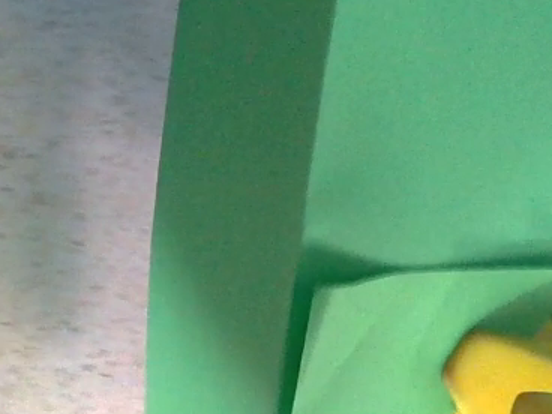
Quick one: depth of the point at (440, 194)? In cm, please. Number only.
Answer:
13.8
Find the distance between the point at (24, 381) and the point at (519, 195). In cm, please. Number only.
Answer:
18.1
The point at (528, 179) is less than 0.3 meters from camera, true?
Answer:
yes
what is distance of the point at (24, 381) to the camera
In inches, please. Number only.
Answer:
8.4
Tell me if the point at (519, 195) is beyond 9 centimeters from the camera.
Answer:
yes
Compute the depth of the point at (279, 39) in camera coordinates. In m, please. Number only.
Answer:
0.132
